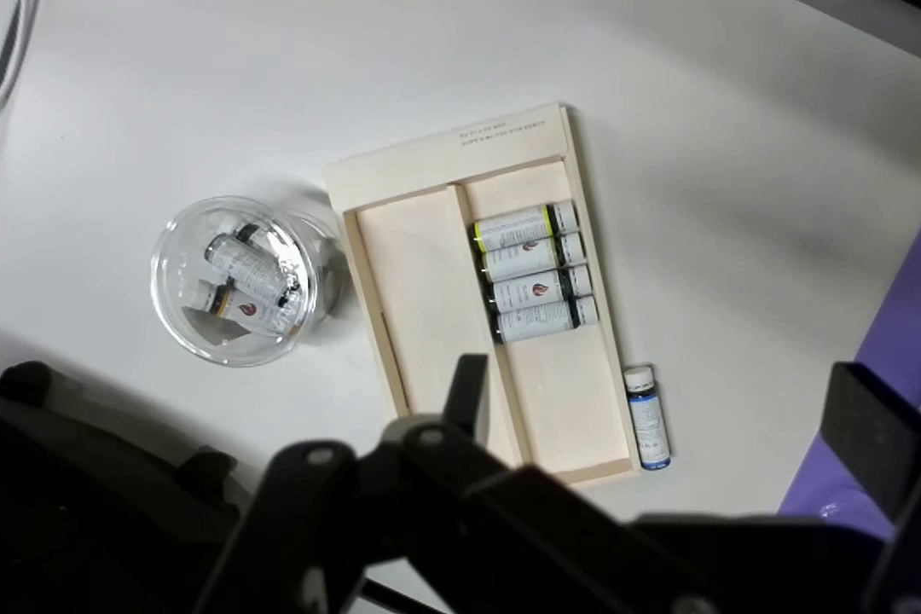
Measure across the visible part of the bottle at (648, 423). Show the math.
Actual size ≈ 8.7 cm
Endpoints: (637, 366), (657, 469)
Apparent size = √((657 - 637)² + (469 - 366)²) = 105 px
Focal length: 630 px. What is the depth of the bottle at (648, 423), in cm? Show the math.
Depth = focal length × actual size / apparent size = 630 × 8.7 / 105 = 52.2 cm
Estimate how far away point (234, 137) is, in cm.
48.3
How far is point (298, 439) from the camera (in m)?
0.520
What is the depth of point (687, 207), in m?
0.479
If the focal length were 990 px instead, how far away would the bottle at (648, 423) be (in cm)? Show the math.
Depth = focal length × actual size / apparent size = 990 × 8.7 / 105 = 82.0 cm
